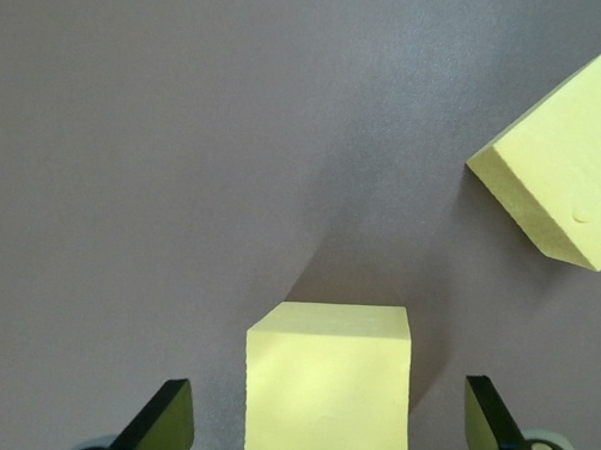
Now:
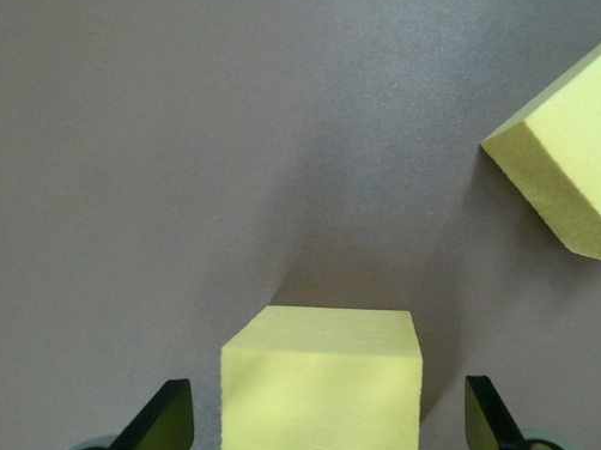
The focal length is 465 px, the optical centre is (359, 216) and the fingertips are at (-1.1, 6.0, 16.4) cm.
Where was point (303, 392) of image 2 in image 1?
[313, 366]
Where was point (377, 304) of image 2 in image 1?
[377, 301]
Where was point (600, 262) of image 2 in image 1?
[566, 264]
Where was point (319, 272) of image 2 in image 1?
[327, 272]
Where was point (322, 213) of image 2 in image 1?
[330, 222]
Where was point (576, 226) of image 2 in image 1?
[543, 233]
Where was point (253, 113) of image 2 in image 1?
[271, 136]
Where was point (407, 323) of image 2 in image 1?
[402, 315]
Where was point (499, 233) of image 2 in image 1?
[483, 240]
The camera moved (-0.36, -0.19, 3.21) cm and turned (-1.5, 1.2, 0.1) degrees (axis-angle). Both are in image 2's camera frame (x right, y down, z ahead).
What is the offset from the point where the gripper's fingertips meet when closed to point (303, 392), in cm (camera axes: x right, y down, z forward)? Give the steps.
Match in image 1: (313, 366)
Lens distortion: small
Without the rotation = (313, 366) rotated by (1.5, -1.2, -0.1) degrees = (304, 353)
Parallax in y = 353 − 392 = -39 px
Pixels from centre = 353 − 216 = 137 px
Depth = (focal length × move down − pixels from centre × move ahead) / parallax = (465 × (-0.19) − 137 × 3.21) / (-39) = (-88.35 − 439.77) / (-39) = -528.12 / (-39) = 13.5 cm
Right of the camera = (x − centre x) × depth / focal length = (303 − 359) × 13.5 / 465 = -1.6 cm
Down from the camera = (y − centre y) × depth / focal length = (392 − 216) × 13.5 / 465 = 5.1 cm
From the fingertips = (right, down, depth) − fingertips = (-1.6, 5.1, 13.5) − (-1.1, 6.0, 16.4) = (-0.5, -0.9, -2.9) cm
Would closing now pinch that exact spot? maybe
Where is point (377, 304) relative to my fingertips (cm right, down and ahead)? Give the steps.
Match in image 1: (377, 301)
Lens distortion: small
Without the rotation = (377, 301) rotated by (1.5, -1.2, -0.1) degrees = (367, 288)
Parallax in y = 288 − 304 = -16 px
Pixels from centre = 288 − 216 = 72 px
Depth = (focal length × move down − pixels from centre × move ahead) / parallax = (465 × (-0.19) − 72 × 3.21) / (-16) = (-88.35 − 231.12) / (-16) = -319.47 / (-16) = 20.0 cm
Right of the camera = (x − centre x) × depth / focal length = (377 − 359) × 20.0 / 465 = 0.8 cm
Down from the camera = (y − centre y) × depth / focal length = (304 − 216) × 20.0 / 465 = 3.8 cm
From the fingertips = (right, down, depth) − fingertips = (0.8, 3.8, 20.0) − (-1.1, 6.0, 16.4) = (1.9, -2.2, 3.6) cm
Would closing now pinch that exact spot? no
